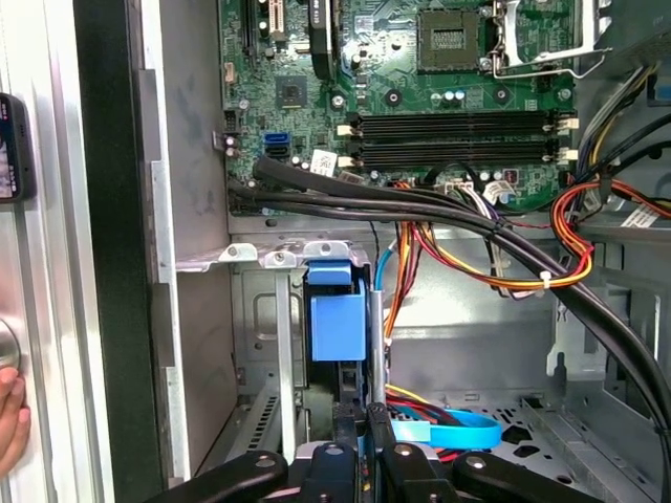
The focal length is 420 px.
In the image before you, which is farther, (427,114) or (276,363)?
(276,363)

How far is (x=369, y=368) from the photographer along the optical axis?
0.574 ft

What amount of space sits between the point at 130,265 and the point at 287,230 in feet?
0.557

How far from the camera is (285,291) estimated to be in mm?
164

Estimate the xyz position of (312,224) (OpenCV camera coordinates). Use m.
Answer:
(-0.017, -0.023, 0.309)

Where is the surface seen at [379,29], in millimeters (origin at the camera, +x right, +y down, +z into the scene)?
(30, -157, 285)

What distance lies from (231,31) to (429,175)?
171 millimetres

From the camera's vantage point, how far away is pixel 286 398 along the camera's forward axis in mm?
169

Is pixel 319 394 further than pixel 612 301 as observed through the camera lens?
No

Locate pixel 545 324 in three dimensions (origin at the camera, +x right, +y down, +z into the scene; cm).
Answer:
(16.2, 5.3, 31.8)

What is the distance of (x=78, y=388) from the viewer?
1.098ft

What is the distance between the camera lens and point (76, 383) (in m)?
0.334

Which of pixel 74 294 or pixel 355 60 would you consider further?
pixel 74 294

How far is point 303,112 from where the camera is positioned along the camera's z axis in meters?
0.291

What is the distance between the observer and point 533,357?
0.321 m

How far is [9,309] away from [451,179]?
0.357 meters

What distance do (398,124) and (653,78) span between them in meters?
0.184

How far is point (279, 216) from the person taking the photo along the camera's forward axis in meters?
0.309

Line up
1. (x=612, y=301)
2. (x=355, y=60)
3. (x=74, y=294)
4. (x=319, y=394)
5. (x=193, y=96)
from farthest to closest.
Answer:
(x=74, y=294) > (x=612, y=301) > (x=355, y=60) > (x=193, y=96) > (x=319, y=394)

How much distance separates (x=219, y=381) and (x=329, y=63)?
8.23 inches

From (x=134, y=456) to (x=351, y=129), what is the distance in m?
0.218

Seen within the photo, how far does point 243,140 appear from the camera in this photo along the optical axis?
11.56 inches

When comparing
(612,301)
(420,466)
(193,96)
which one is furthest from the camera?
(612,301)
